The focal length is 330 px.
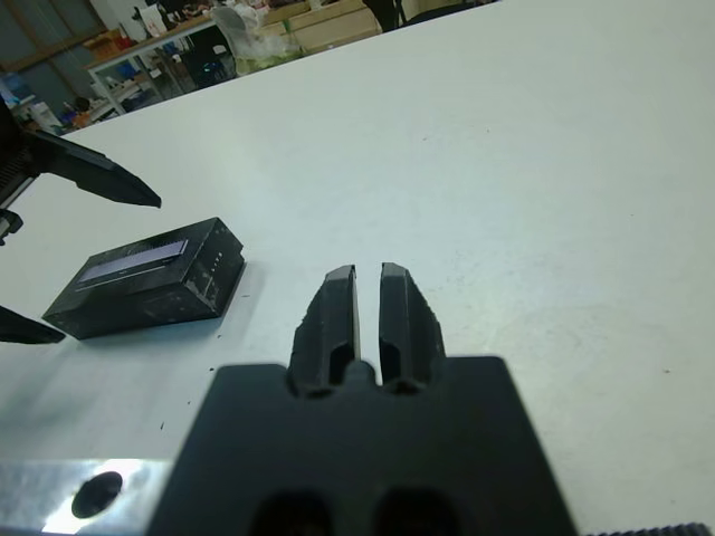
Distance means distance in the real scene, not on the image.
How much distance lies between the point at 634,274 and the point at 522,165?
0.10 meters

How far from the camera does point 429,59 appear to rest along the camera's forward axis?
1.329ft

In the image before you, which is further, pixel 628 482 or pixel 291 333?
pixel 291 333

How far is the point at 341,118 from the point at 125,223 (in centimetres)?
24.0

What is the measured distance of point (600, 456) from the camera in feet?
0.34

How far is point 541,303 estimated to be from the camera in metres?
0.15

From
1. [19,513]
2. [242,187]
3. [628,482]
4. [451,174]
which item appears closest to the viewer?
[628,482]

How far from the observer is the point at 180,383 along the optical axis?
0.556 ft

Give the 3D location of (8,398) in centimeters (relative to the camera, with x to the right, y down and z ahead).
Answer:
(-22.4, 6.9, 19.7)

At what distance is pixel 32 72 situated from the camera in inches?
128.83

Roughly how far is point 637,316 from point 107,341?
0.28 m

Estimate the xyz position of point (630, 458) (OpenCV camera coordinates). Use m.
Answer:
(0.082, 0.054, 0.102)

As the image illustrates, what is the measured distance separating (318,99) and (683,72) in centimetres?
35.5

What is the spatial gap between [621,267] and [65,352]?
32.1 centimetres

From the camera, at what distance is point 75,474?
0.15 meters

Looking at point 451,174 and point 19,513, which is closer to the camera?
point 19,513

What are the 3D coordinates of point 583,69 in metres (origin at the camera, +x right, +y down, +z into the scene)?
(0.186, -0.188, 0.283)

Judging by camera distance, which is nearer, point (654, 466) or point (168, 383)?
point (654, 466)

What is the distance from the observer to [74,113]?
144.70 inches

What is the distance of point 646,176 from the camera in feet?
0.59

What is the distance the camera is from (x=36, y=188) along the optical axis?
507 millimetres

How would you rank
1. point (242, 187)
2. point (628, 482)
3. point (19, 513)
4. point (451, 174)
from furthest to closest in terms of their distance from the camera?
point (242, 187) > point (451, 174) > point (19, 513) > point (628, 482)

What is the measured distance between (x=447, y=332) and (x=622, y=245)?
0.09 meters
